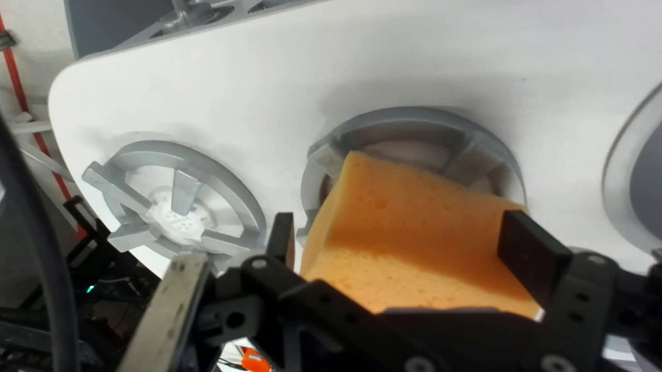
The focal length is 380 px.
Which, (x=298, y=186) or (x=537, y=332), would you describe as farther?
(x=298, y=186)

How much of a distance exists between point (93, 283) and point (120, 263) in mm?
124

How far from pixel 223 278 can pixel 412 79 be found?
12.9cm

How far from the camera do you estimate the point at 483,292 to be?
5.80 inches

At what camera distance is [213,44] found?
200 millimetres

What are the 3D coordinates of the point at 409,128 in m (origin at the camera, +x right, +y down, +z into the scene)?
(0.040, -0.029, 0.191)

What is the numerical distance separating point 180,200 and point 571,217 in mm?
240

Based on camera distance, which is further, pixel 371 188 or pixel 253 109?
pixel 253 109

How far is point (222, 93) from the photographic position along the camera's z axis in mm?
218

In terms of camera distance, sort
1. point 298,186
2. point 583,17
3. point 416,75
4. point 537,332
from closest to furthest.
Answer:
point 537,332, point 583,17, point 416,75, point 298,186

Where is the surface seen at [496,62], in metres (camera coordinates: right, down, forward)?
(0.075, -0.056, 0.172)

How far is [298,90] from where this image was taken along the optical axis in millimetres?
204

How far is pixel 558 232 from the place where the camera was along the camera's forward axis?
225 mm

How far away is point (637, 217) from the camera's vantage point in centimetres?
20.4

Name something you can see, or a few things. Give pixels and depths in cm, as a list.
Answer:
- sponge (414, 222): 15.9 cm

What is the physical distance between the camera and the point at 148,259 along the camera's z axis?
359mm

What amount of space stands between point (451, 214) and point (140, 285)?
168.0cm

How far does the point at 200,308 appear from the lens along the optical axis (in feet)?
0.33
